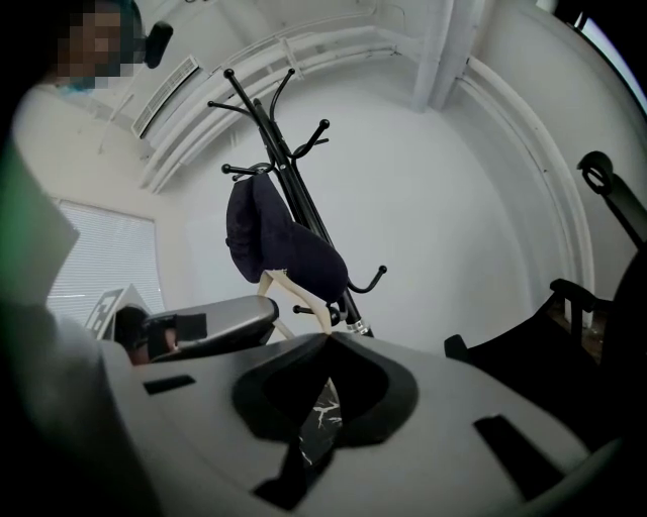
the navy cap seen at <279, 247> observed depth (mm):
205
the surface at <215, 135> depth (from camera) (mm):
1102
point-to-point distance the surface at <271, 201>–the navy cap seen at <279, 247> (mm):
77
